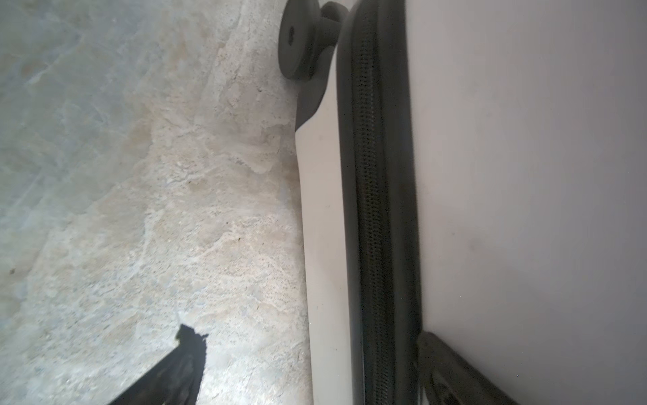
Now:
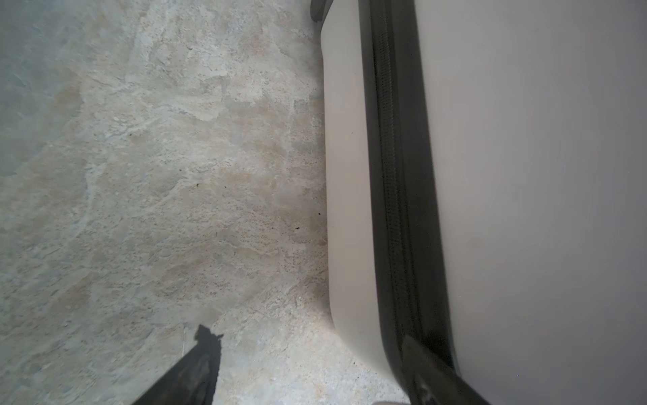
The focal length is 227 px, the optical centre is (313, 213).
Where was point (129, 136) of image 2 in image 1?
[188, 183]
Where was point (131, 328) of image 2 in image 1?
hidden
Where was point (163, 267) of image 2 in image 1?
[197, 314]
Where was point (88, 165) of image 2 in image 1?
[148, 210]
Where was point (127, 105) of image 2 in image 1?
[191, 149]
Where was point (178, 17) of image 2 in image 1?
[255, 51]
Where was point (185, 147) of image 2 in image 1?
[235, 199]
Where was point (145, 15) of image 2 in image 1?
[223, 47]
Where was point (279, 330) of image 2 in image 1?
[279, 379]
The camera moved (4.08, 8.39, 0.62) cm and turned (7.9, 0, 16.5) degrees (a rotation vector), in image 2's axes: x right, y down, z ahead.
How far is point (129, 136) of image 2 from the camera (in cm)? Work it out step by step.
Same point in image 1: (188, 183)
Lens distortion: small
Corrected for the turn = (188, 183) rotated by (-7.9, 0, -16.5) degrees = (189, 251)
Shift in y = 251 − 136 = 115 px
Pixels from centre = 251 − 213 = 38 px
Depth = (focal length × move down − pixels from centre × move ahead) ÷ shift = (227 × 8.39 − 38 × 0.62) ÷ 115 = (1904.53 − 23.56) ÷ 115 = 1880.97 ÷ 115 = 16.4 cm
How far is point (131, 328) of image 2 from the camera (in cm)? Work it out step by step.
Same point in image 1: hidden, so can't triangulate
Depth by eye ≈ 14.1 cm
